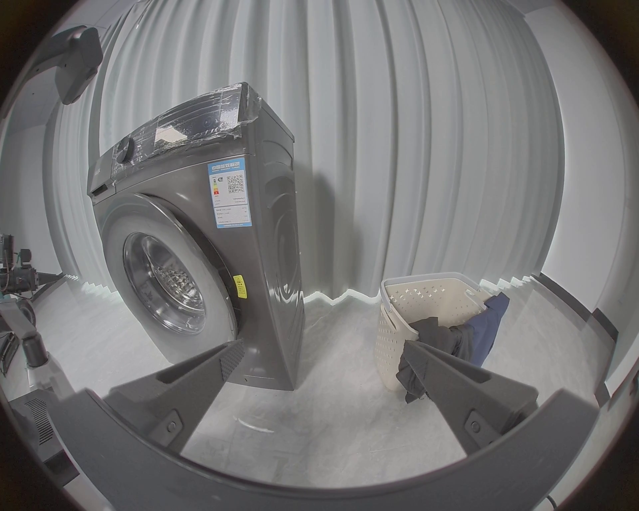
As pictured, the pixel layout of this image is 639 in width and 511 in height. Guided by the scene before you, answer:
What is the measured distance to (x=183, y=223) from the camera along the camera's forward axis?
0.268 m

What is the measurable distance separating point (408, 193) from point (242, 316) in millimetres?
853

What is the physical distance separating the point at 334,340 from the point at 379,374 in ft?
0.817

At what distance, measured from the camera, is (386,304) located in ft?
1.568

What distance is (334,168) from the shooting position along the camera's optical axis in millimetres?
700

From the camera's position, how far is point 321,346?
2.362 feet

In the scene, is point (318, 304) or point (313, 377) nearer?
point (313, 377)

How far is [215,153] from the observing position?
22.0cm

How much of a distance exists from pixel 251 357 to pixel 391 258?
2.751 feet

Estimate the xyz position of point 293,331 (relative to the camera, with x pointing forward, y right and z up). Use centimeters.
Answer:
(54.8, -8.8, -25.4)

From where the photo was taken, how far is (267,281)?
32.2 centimetres

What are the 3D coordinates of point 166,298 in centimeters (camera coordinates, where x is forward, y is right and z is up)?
(42.6, -48.1, -13.4)

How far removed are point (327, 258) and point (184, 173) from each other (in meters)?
0.747

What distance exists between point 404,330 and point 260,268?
368 millimetres

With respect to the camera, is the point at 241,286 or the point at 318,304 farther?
the point at 318,304

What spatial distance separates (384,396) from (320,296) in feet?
2.125

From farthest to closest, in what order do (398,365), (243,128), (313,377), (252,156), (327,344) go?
1. (327,344)
2. (313,377)
3. (398,365)
4. (252,156)
5. (243,128)

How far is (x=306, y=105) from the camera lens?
0.633 meters

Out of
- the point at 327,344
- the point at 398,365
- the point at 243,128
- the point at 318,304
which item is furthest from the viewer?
the point at 318,304

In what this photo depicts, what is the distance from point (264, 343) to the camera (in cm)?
39.3

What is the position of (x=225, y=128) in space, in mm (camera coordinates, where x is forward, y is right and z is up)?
(195, -136, 184)

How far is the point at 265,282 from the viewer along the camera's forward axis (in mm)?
318
